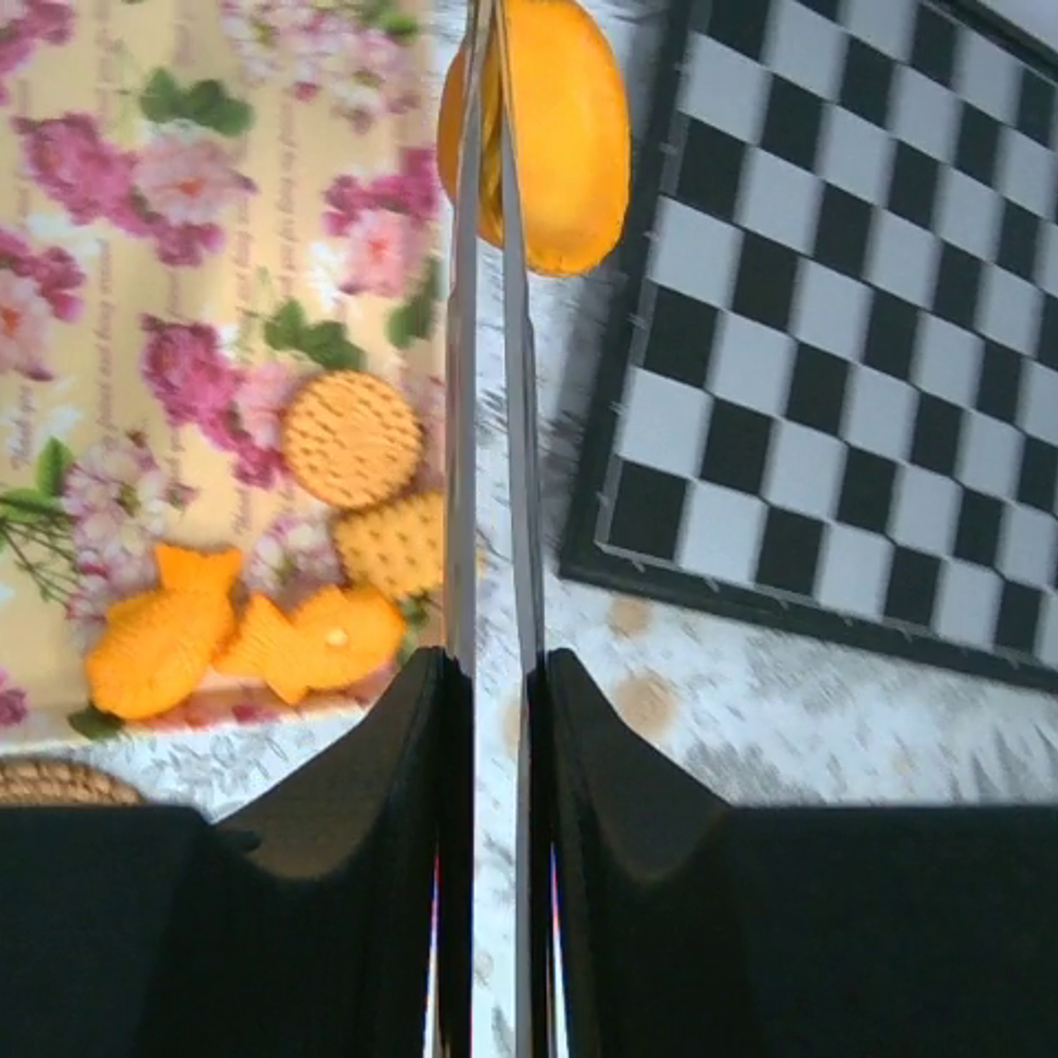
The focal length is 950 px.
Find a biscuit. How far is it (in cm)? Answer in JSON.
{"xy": [349, 424], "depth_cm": 32.5}
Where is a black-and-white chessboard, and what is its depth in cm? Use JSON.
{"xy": [849, 486], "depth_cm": 40.8}
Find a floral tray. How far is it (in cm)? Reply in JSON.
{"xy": [65, 214], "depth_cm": 29.8}
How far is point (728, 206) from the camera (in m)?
0.385
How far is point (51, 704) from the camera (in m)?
0.294
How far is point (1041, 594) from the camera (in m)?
0.457
